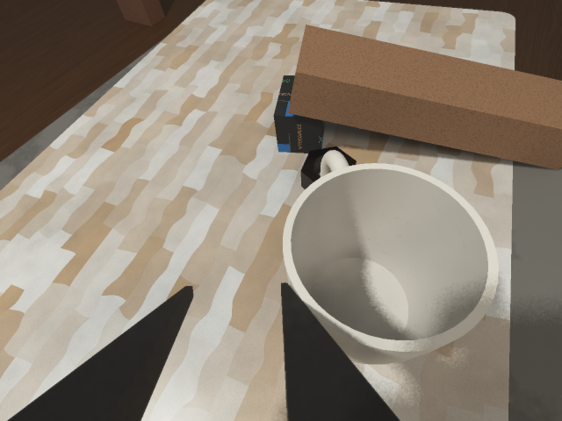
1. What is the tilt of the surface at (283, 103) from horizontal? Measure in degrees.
~0 degrees
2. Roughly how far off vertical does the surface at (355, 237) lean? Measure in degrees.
~8 degrees
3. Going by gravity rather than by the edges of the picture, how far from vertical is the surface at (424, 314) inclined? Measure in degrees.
~8 degrees
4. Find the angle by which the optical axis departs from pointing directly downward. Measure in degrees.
~33 degrees
